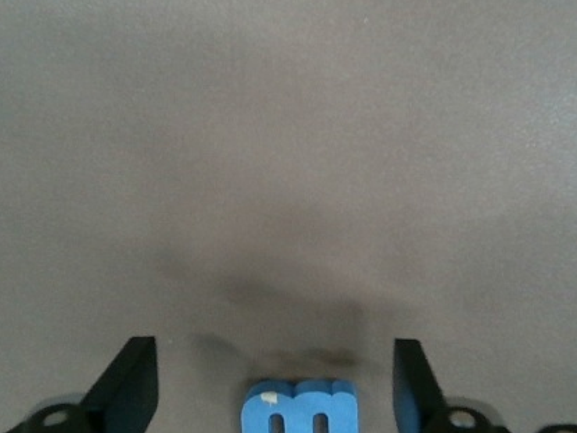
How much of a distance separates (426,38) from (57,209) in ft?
0.397

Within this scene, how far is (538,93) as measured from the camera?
0.487ft

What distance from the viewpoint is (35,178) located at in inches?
6.51

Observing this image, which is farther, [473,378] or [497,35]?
[473,378]

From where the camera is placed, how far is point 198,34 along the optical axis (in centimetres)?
15.2

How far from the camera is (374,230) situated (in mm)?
161

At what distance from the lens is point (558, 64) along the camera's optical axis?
14.6 cm

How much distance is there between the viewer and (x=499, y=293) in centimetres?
16.2

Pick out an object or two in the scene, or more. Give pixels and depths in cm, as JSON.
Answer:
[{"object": "small blue foam letter", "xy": [299, 421], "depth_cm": 16.8}]

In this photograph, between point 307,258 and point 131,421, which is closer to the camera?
point 131,421

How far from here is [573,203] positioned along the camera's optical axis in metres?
0.154

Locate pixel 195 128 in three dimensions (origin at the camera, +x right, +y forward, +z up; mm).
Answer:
(-27, 158, 26)

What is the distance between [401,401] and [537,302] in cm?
5.4

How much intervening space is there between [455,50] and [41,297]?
5.76 inches

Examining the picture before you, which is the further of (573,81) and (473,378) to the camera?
(473,378)

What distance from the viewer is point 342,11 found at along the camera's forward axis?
0.484ft

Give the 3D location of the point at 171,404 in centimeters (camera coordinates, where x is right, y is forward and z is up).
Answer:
(-3.7, 17.8, -6.0)
